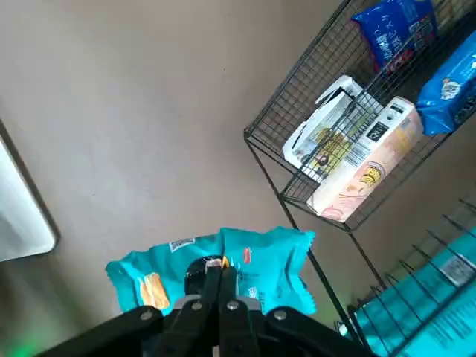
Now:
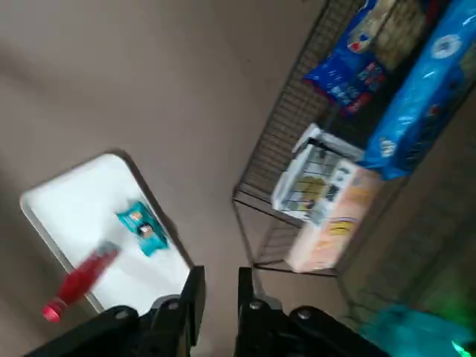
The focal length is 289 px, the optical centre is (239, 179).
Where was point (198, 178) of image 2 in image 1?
[206, 113]
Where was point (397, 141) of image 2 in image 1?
[462, 85]
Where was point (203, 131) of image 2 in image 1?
[224, 60]
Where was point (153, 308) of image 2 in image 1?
on the gripper
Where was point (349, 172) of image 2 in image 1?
[402, 110]
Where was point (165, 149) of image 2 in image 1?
[176, 73]
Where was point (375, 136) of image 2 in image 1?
[436, 78]
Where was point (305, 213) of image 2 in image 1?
[315, 169]
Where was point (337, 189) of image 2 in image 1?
[383, 128]
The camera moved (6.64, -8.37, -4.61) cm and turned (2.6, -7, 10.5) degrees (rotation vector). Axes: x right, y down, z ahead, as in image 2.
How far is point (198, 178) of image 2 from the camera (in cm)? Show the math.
Match in image 1: (206, 113)
Lens distortion: small
With the camera's turn undone = (206, 113) rotated by (-2.6, 7, -10.5) degrees = (231, 131)
Disparity in y = 131 − 178 = -47 px
Pixels from centre = 131 − 179 = -48 px
Depth = (focal length × move down − pixels from centre × move ahead) / disparity = (289 × (-8.37) − (-48) × (-4.61)) / (-47) = (-2418.93 − 221.28) / (-47) = -2640.21 / (-47) = 56.2 cm
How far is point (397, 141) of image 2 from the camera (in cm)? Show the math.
Match in image 1: (462, 85)
Lens distortion: small
With the camera's turn undone = (462, 85) rotated by (-2.6, 7, -10.5) degrees = (497, 44)
Disparity in x = 497 − 397 = 100 px
Pixels from centre = 497 − 239 = 258 px
Depth = (focal length × move right − pixels from centre × move ahead) / disparity = (289 × 6.64 − 258 × (-4.61)) / 100 = (1918.96 − (-1189.38)) / 100 = 3108.34 / 100 = 31.1 cm
